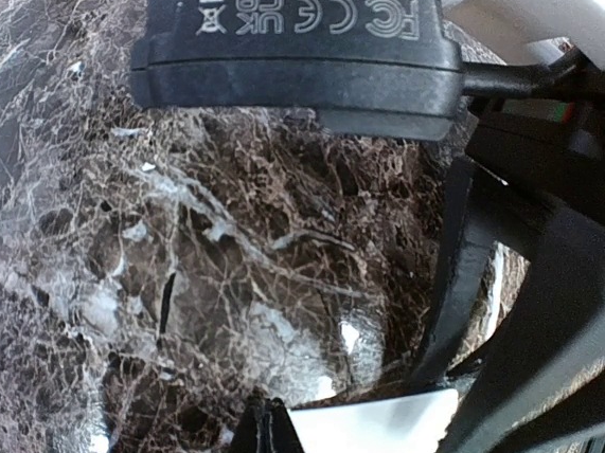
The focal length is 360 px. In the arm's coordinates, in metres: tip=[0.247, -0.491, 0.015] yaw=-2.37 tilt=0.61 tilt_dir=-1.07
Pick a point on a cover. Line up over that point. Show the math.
Cover: pixel (377, 432)
Where the gripper would land: (262, 408)
Offset right in the image: about 0.034 m
Offset up in the image: about -0.011 m
Image right, in the arm's axes = (cos(yaw), sin(yaw)) = (cos(-2.37), sin(-2.37)) = (-0.717, -0.697)
Image up, in the arm's axes = (-sin(yaw), cos(yaw)) = (0.697, -0.717)
Move = offset right * image right + offset up * image up = 0.034 * (-0.717, -0.697) + (-0.011) * (0.697, -0.717) = (-0.032, -0.016) m
Goal = tip + move = (0.247, -0.491) + (-0.032, -0.016) = (0.215, -0.507) m
Length of the move = sqrt((-0.032)^2 + (-0.016)^2) = 0.036 m
Lined up before the move (within 0.02 m)? 0.036 >= 0.02, so no
